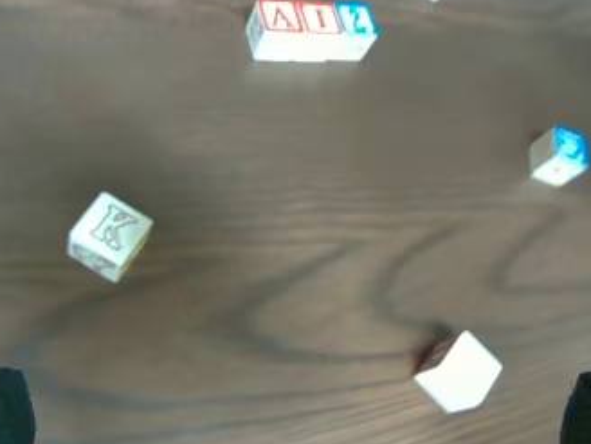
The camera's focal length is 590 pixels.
The block at 110,231 is not as close as the cube at 559,150 to which side edge of the photo, left or right? Right.
Suppose a pointer is wrongly resting on the cube at 559,150 instead of the block at 110,231. To fix it, should it slide left or right in the picture? Left.
